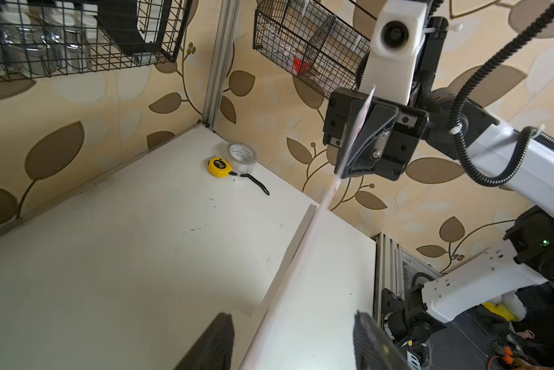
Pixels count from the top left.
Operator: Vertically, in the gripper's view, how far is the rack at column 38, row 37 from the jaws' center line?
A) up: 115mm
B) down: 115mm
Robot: A
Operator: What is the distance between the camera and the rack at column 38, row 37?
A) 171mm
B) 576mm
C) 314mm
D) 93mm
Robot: A
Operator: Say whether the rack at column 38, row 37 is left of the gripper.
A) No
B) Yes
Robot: B
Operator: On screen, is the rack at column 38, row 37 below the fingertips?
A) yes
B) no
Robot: B
